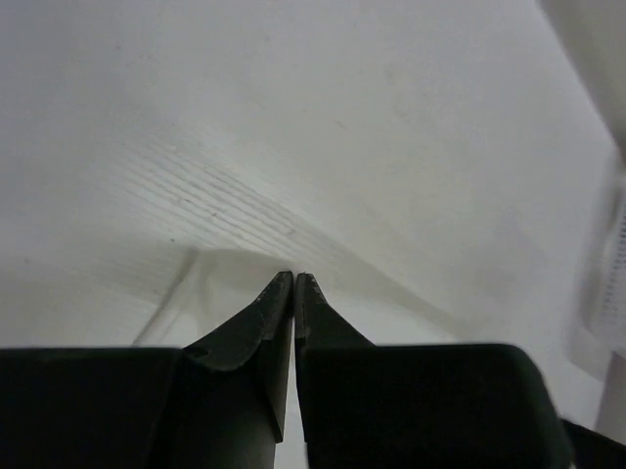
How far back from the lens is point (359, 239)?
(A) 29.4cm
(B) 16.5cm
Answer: A
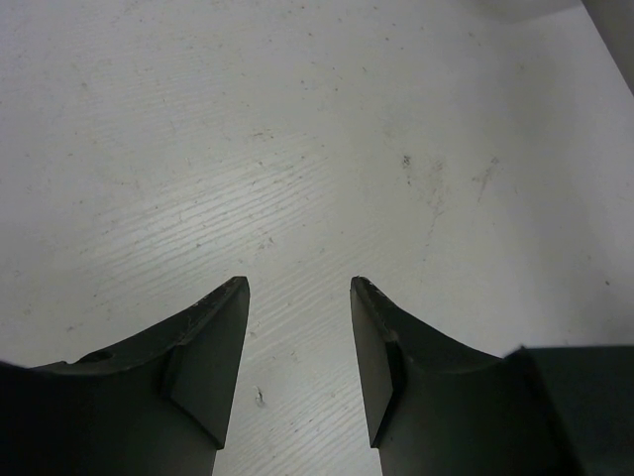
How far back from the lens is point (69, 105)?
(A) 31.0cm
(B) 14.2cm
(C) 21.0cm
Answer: C
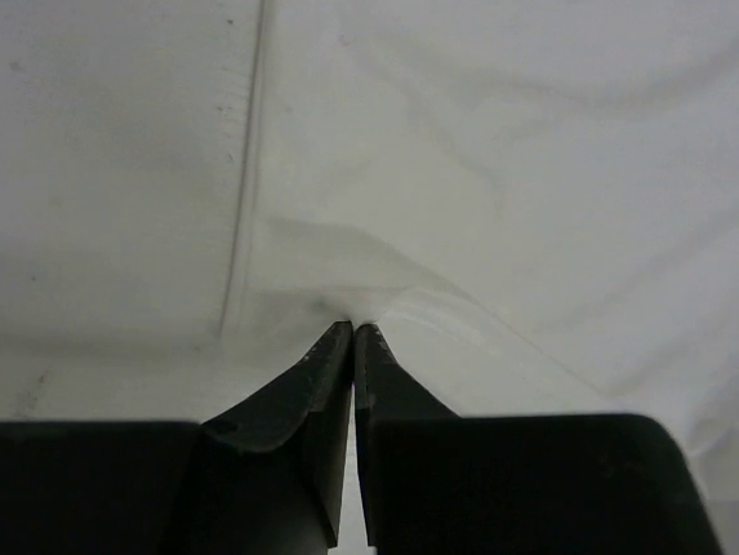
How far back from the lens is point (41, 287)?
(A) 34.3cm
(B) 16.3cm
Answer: B
